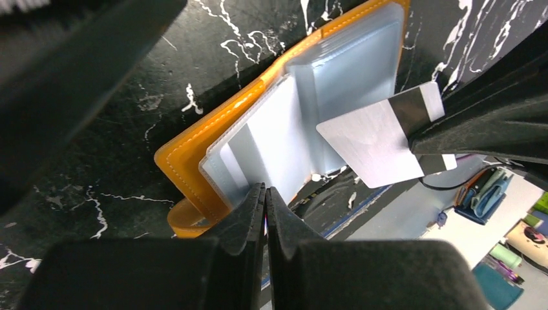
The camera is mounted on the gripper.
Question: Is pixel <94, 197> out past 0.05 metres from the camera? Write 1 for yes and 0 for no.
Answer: 1

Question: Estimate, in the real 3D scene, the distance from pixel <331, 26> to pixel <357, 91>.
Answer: 0.038 metres

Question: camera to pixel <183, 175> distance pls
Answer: 0.123 metres

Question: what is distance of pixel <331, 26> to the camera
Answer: 0.138 metres

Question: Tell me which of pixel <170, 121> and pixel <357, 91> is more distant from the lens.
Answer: Pixel <357, 91>

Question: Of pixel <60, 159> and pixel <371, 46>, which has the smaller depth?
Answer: Pixel <60, 159>

